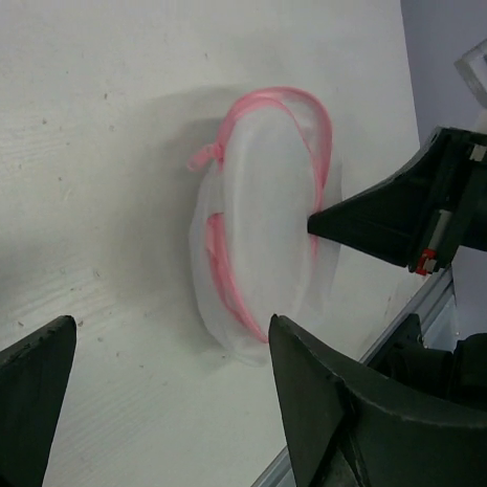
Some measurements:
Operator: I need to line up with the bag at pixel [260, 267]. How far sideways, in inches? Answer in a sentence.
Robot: To be in line with the bag at pixel [260, 267], the fingertips should slide 2 inches right.
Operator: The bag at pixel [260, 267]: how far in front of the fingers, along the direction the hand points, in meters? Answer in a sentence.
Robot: The forward offset of the bag at pixel [260, 267] from the gripper's fingertips along the gripper's axis is 0.10 meters.
